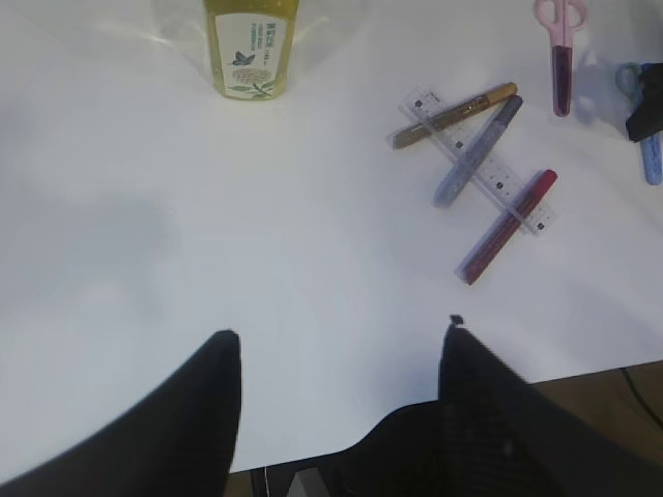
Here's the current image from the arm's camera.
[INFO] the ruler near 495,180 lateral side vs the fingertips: right
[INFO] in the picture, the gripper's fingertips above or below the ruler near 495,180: below
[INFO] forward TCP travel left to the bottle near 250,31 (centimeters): 24.1
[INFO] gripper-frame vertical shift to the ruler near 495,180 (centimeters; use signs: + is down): 4.6
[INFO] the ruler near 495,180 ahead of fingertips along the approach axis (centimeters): 33.4
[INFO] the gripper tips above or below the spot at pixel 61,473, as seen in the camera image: above
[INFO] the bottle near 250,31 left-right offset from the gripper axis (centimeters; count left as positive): 5.5
